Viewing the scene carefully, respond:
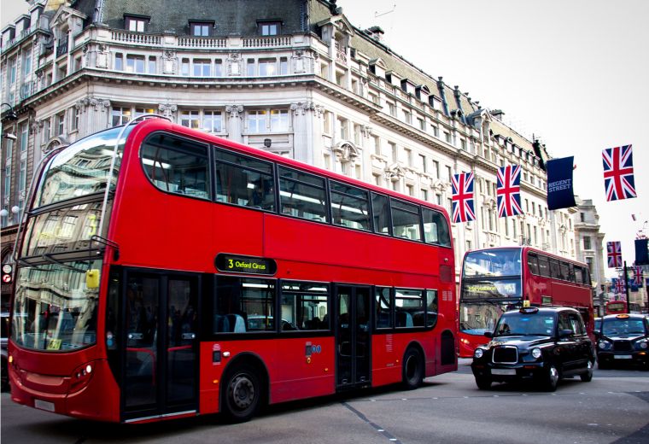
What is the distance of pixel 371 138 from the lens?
46906 mm

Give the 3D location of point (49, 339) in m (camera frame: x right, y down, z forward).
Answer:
(-3.84, 1.64, 9.05)

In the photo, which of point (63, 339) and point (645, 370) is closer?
point (63, 339)

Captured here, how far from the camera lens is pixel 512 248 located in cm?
2358

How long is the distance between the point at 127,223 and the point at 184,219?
1.13 meters

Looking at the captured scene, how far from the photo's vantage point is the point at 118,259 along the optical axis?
9.01 meters

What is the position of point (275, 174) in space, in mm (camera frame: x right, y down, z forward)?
(-918, -887, 12109)

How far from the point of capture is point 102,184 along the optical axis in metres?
9.41

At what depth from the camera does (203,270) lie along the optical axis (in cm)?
1040

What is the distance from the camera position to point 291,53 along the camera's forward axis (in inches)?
1614

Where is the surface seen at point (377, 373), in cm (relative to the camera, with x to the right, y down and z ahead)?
(119, 339, 1448)

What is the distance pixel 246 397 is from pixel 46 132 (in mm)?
36800

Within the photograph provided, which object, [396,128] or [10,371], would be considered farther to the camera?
[396,128]

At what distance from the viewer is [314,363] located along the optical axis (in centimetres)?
1260

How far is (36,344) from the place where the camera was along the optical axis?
30.2 ft

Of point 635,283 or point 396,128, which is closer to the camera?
point 396,128

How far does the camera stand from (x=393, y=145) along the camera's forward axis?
49625mm

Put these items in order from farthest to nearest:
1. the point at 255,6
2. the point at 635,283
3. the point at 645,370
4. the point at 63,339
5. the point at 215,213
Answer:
the point at 635,283
the point at 255,6
the point at 645,370
the point at 215,213
the point at 63,339

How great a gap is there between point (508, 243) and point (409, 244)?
51.8m

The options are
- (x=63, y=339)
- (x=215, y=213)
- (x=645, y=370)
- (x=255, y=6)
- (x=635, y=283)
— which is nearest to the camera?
(x=63, y=339)

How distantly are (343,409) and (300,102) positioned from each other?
99.7ft

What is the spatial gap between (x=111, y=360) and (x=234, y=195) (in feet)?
12.0

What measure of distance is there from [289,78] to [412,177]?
15.2 metres
